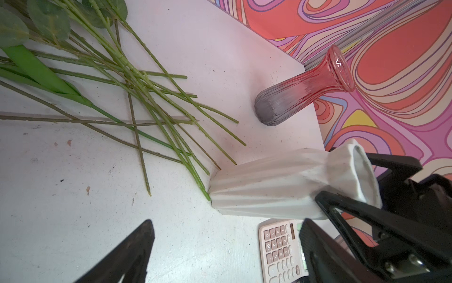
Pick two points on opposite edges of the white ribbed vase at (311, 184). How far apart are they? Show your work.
Real size ≈ 23.9 cm
Endpoints: (212, 206), (373, 171)
Size in pixels = √((373 - 212)² + (206 - 171)²) = 165 px
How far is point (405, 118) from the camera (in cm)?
54.5
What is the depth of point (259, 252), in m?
0.349
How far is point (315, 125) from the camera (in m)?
0.690
